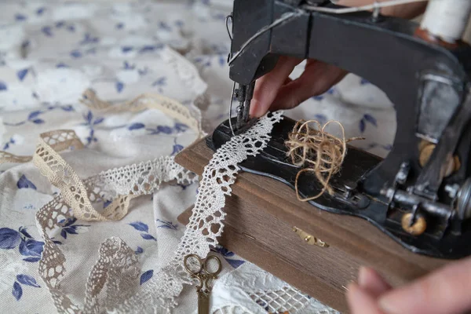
what is distance between the coiled string at (x=317, y=152) and point (x=315, y=190)
In centimeters, please. Tell me briefly.

approx 2.6 cm

what is distance between the wooden box lid at (x=321, y=221) and the brass latch on box at (x=309, y=238)
In centimeters, please. Tell me briefly.

approx 2.7 cm

what is distance between point (x=290, y=93) and the wooden box at (x=304, y=238)
In centimeters, please. Tell me briefly.

approx 14.8 cm

what is distance between point (x=96, y=188) and point (x=108, y=220)
In centimeters, please. Tell me briefly.

approx 3.3 cm

What distance separates the wooden box lid from the camera (centimeters)? Tell me briefly.

Depth: 49.3 cm.

Tell me the distance from the camera to the brass latch on box at (x=309, y=238). In centimeters, please. Tell me briefly.

Depth: 51.5 cm.

